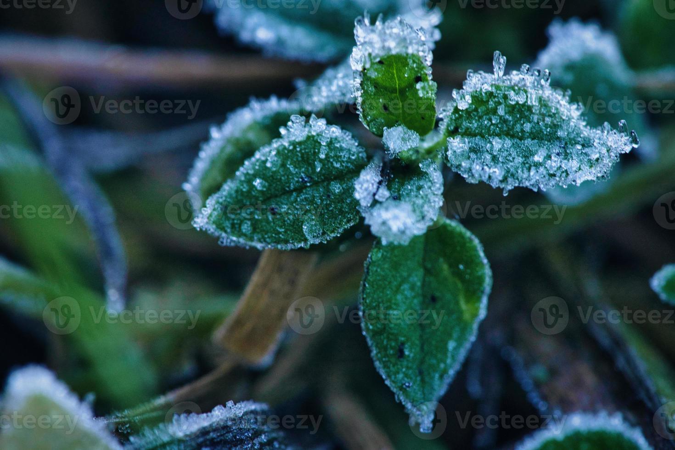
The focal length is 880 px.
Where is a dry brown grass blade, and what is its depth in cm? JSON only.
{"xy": [264, 305], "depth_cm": 7.9}
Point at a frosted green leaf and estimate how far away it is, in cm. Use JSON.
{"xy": [423, 312], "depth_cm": 7.0}
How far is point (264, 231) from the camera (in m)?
0.066
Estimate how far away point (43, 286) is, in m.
0.088
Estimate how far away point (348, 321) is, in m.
0.095
